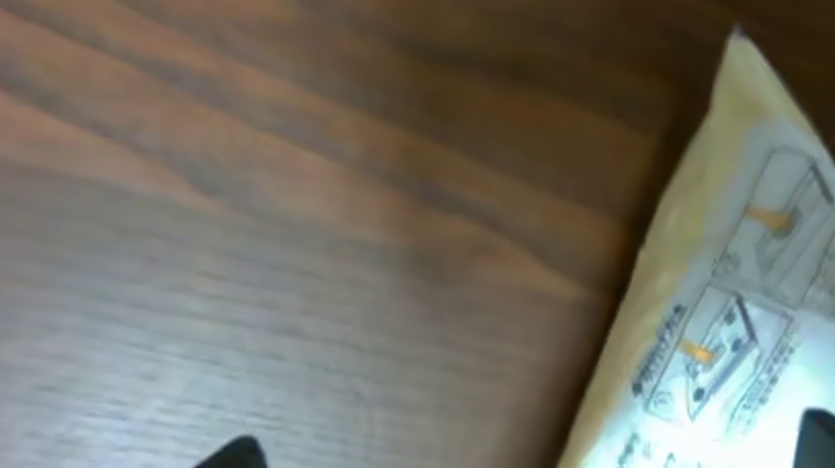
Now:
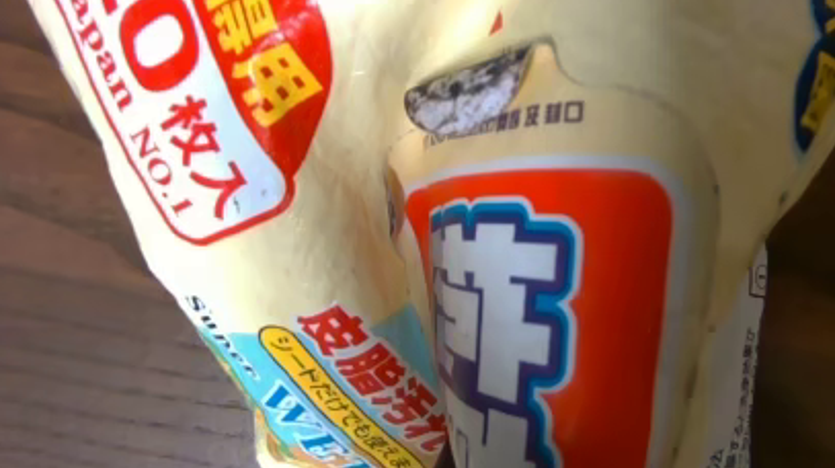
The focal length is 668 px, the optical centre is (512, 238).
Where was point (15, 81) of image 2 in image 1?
[108, 30]
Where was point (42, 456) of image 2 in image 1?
[94, 332]
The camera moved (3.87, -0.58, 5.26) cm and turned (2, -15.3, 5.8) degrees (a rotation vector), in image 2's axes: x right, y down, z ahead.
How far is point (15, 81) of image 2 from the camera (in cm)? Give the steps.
In image 1: (108, 30)
Lens distortion: small
With the camera's turn undone = (108, 30) rotated by (-2, 15.3, -5.8) degrees = (309, 106)
Disparity in x = 309 - 15 = 294 px
Pixels from centre = 309 - 512 = -203 px
Depth = (focal length * move right - pixels from centre * move ahead) / disparity = (668 * 3.87 - (-203) * 5.26) / 294 = (2585.16 - (-1067.78)) / 294 = 3652.94 / 294 = 12.4 cm
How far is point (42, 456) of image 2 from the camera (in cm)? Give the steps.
In image 1: (94, 332)
Lens distortion: small
With the camera's turn undone = (94, 332) rotated by (-2, 15.3, -5.8) degrees = (320, 373)
Disparity in x = 320 - 42 = 278 px
Pixels from centre = 320 - 512 = -192 px
Depth = (focal length * move right - pixels from centre * move ahead) / disparity = (668 * 3.87 - (-192) * 5.26) / 278 = (2585.16 - (-1009.92)) / 278 = 3595.08 / 278 = 12.9 cm
